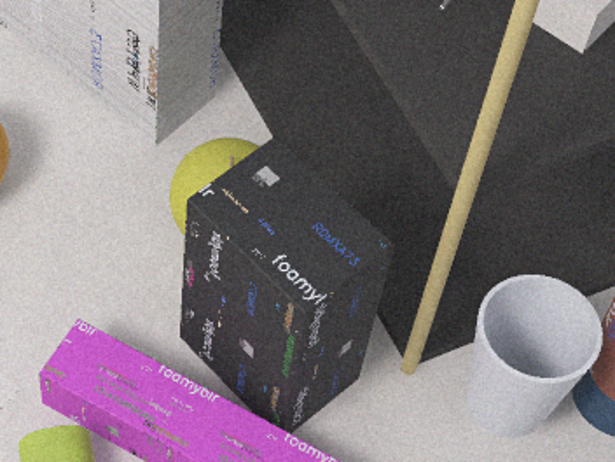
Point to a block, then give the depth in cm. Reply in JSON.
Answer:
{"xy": [580, 0], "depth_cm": 86.1}

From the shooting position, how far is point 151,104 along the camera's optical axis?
1033 mm

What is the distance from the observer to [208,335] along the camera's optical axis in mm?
950

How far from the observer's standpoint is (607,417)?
0.971 meters

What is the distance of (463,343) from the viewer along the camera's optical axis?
1006 mm

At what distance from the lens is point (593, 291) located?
1.034m

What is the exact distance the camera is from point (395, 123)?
1.086 m

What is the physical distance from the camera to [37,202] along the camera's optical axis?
1.037m

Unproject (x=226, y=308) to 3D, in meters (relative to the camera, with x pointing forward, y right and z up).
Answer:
(0.904, -0.047, -0.045)

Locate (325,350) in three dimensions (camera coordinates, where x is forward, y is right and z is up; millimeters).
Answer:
(896, 10, -69)

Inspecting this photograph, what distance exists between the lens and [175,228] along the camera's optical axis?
40.79 inches
